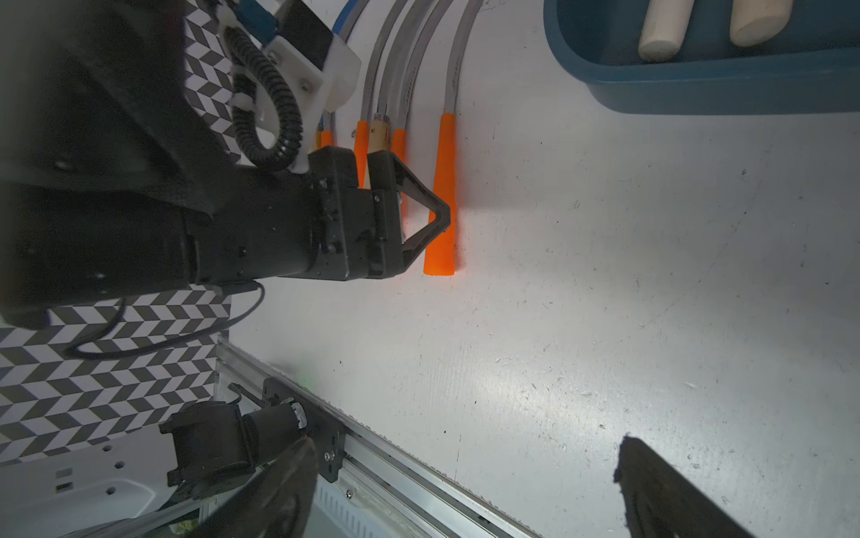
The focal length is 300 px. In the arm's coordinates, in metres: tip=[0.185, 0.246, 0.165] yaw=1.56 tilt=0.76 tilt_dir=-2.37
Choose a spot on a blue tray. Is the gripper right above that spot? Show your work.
Blue tray: at (700, 86)
Where the gripper would land: (567, 355)
Gap right in the picture ≈ 0.074 m
Gap up in the picture ≈ 0.134 m
Picture right, in the arm's axes = (cos(yaw), sin(yaw)) = (cos(1.56), sin(1.56)) = (0.011, 1.000)
Picture up, in the arm's axes = (-sin(yaw), cos(yaw)) = (-1.000, 0.011)
Move = gap right · picture right + gap up · picture up = 0.074 · (0.011, 1.000) + 0.134 · (-1.000, 0.011) = (-0.133, 0.075) m
Goal = tip + move = (0.185, 0.246) + (-0.133, 0.075) = (0.052, 0.321) m
Distance to move = √((-0.133)² + 0.075²) = 0.153 m
Lined up (within 0.02 m)? 0.153 ≥ 0.02, so no
